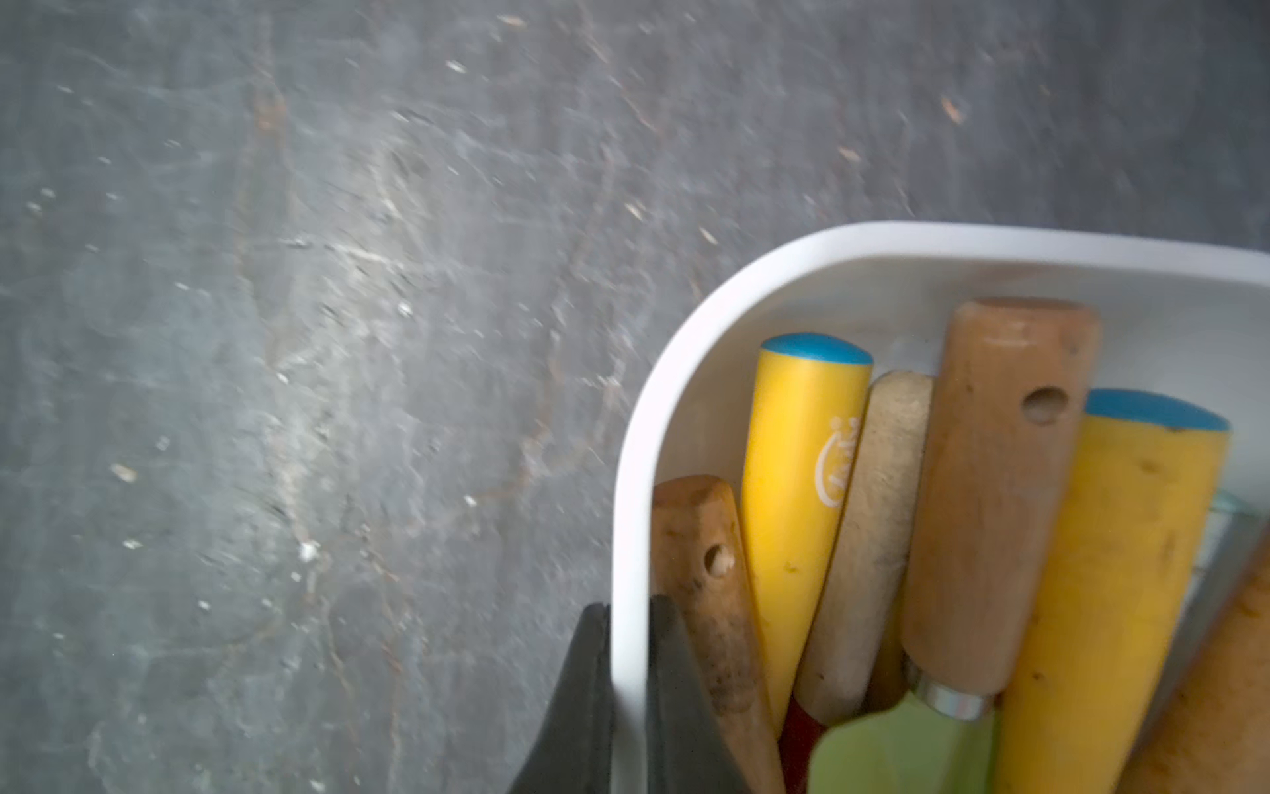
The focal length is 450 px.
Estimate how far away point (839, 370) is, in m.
0.104
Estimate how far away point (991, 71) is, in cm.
15.3
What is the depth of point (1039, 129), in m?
0.154
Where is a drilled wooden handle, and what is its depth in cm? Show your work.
Location: (1020, 349)
Edges: (941, 683), (1032, 299)
Size in pixels = √((1032 − 941)² + (683 − 299)²) = 395 px
True size ≈ 8.5 cm
Depth = focal length × true size ÷ size in pixels = 450 × 8.5 ÷ 395 = 9.7 cm
